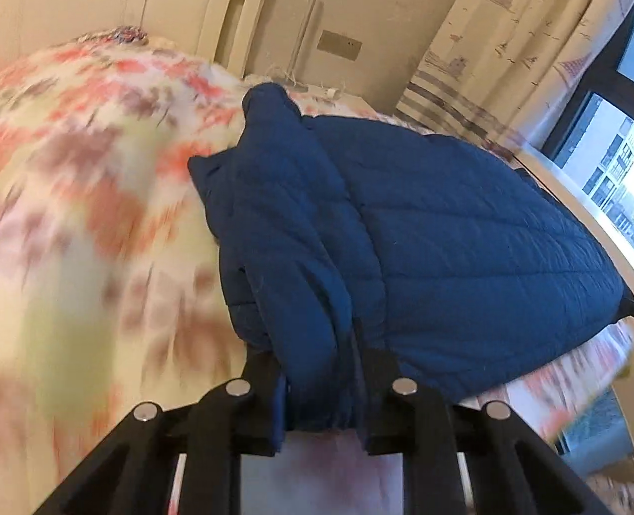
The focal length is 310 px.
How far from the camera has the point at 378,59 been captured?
1101mm

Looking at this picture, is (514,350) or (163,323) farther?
(514,350)

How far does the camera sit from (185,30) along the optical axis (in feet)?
2.706

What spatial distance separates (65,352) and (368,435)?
140 mm

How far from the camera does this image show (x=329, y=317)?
0.110 meters

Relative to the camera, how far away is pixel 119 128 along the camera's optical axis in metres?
0.210

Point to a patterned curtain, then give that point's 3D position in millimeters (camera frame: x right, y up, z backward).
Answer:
(523, 26), at (645, 725, -588)

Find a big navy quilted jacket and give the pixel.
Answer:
(423,235)

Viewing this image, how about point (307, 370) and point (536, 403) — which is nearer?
point (307, 370)

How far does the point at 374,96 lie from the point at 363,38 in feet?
0.932

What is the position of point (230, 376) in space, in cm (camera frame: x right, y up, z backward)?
(-4.4, -6.1, -14.6)

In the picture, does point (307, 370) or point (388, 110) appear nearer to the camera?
point (307, 370)

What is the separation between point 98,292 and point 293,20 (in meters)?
1.212

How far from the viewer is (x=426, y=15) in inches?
37.28

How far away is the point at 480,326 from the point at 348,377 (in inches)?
4.68

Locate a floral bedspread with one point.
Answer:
(49, 225)

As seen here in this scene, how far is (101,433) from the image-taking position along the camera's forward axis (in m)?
0.099

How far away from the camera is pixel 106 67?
252mm

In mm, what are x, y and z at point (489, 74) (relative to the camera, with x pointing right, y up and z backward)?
(568, 603, -766)

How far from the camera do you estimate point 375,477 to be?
0.129m
